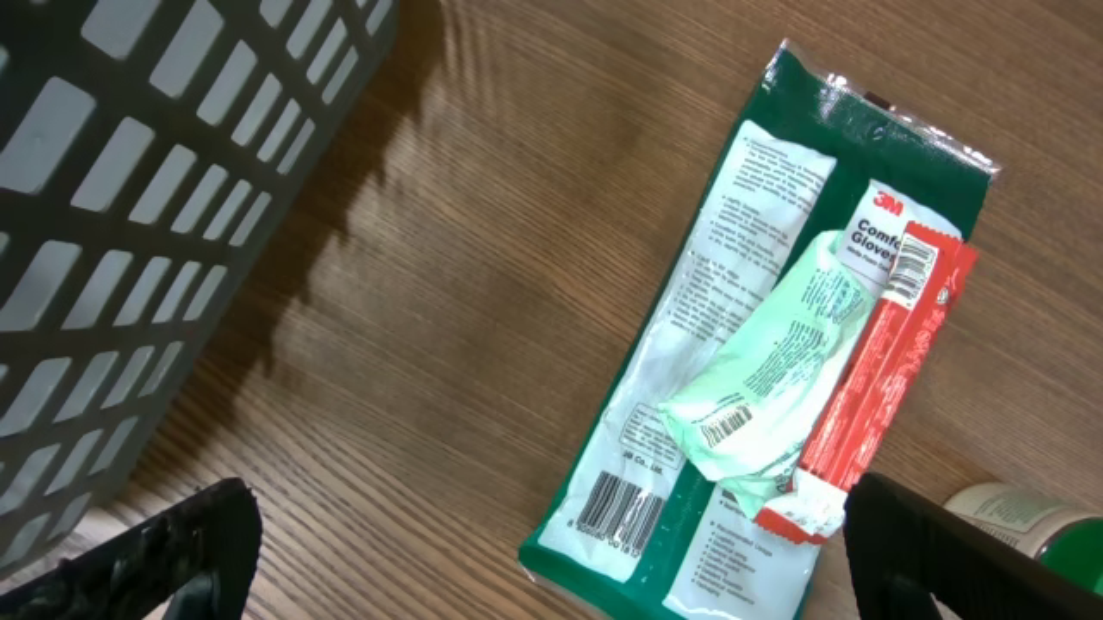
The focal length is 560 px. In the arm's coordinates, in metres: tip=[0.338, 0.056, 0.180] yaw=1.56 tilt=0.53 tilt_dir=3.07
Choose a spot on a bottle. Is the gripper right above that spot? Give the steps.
Bottle: pixel (1043, 526)
Where the gripper would land: (538, 405)
Error right in the picture ≈ 0.218 m
Error up in the picture ≈ -0.046 m
Picture right, in the arm's axes = (cos(yaw), sin(yaw)) = (cos(1.56), sin(1.56)) = (0.011, 1.000)
Picture up, in the arm's axes = (-sin(yaw), cos(yaw)) = (-1.000, 0.011)
Move = error right × picture right + error up × picture up = 0.218 × (0.011, 1.000) + (-0.046) × (-1.000, 0.011) = (0.048, 0.217) m
Goal = tip + move = (0.338, 0.056) + (0.048, 0.217) = (0.386, 0.273) m
Distance to move = √(0.048² + 0.217²) = 0.222 m
Lined up (within 0.02 m)? 0.222 ≥ 0.02, so no
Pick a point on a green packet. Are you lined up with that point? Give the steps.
Green packet: pixel (645, 543)
Where the gripper would land: (538, 405)
Error right in the picture ≈ 0.053 m
Error up in the picture ≈ -0.064 m
Picture right, in the arm's axes = (cos(yaw), sin(yaw)) = (cos(1.56), sin(1.56)) = (0.011, 1.000)
Picture up, in the arm's axes = (-sin(yaw), cos(yaw)) = (-1.000, 0.011)
Move = error right × picture right + error up × picture up = 0.053 × (0.011, 1.000) + (-0.064) × (-1.000, 0.011) = (0.065, 0.052) m
Goal = tip + move = (0.338, 0.056) + (0.065, 0.052) = (0.403, 0.108) m
Distance to move = √(0.065² + 0.052²) = 0.083 m
Lined up (within 0.02 m)? 0.083 ≥ 0.02, so no
